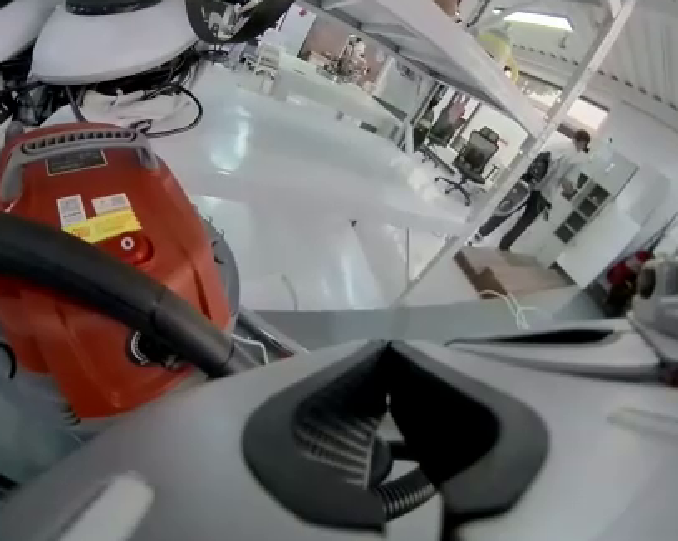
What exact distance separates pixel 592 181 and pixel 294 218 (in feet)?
11.612

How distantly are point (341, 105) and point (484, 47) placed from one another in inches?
24.72

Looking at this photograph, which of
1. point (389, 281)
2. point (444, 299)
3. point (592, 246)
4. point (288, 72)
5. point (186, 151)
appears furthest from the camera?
point (592, 246)

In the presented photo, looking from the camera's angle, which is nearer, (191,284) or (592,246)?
(191,284)

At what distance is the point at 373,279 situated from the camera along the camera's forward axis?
1114 millimetres

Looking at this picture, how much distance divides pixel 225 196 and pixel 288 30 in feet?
17.774

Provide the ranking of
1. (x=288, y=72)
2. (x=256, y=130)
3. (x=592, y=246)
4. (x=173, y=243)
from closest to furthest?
(x=173, y=243), (x=256, y=130), (x=288, y=72), (x=592, y=246)

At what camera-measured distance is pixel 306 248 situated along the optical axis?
1042 mm

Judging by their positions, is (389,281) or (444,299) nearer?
(389,281)

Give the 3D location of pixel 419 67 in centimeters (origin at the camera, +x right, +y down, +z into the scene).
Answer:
(30.1, -79.9, 74.6)

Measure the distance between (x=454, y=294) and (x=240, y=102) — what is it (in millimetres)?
1586

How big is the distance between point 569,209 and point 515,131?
1886 millimetres

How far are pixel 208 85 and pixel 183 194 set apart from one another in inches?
23.81

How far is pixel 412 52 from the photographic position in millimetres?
636

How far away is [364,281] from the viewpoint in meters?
1.082

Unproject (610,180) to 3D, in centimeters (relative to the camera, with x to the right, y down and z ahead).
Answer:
(324.8, -92.4, 182.7)

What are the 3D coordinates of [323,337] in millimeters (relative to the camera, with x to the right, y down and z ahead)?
(-43, 179, 677)

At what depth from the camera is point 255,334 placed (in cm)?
60.0

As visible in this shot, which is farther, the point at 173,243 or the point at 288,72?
the point at 288,72

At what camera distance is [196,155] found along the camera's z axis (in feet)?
1.278

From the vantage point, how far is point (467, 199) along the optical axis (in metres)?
3.360

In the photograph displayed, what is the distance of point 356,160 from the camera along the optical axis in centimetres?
67.2

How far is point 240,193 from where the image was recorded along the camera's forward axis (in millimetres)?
426
